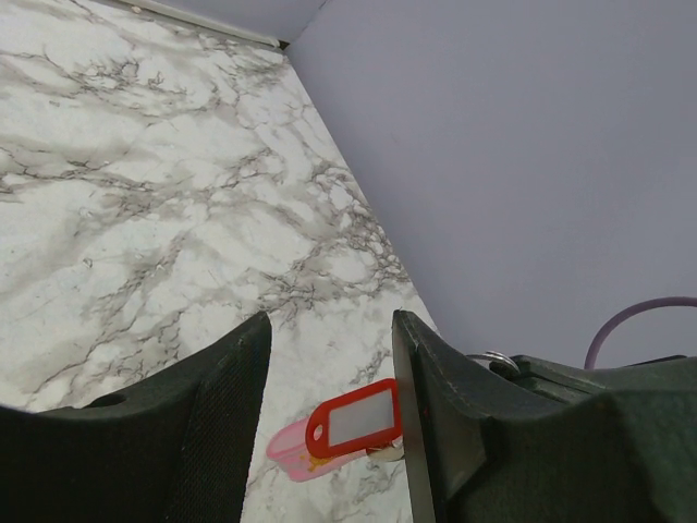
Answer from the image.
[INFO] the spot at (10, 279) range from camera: 29 centimetres
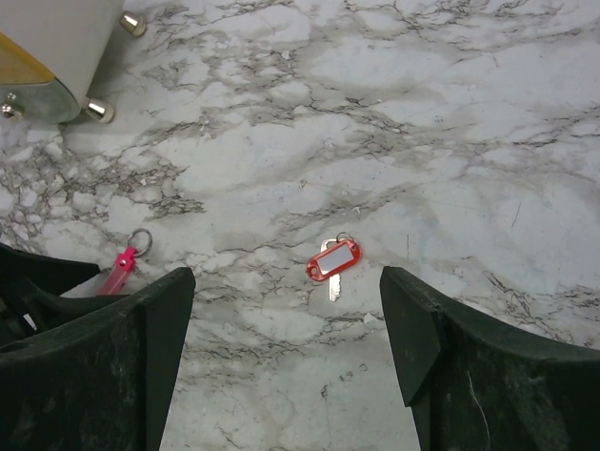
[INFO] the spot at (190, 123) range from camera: 41 centimetres
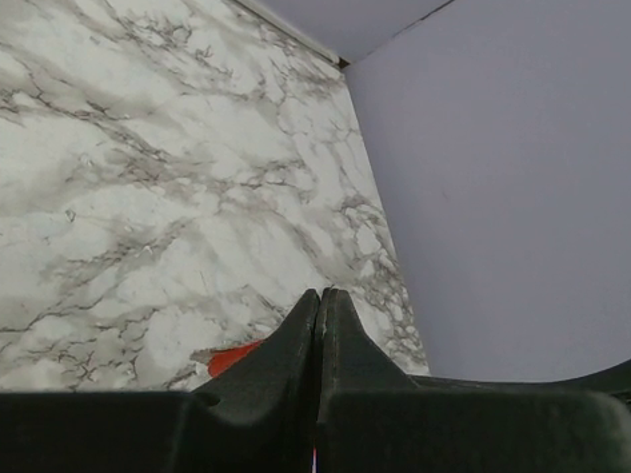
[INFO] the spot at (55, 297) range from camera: 31 centimetres
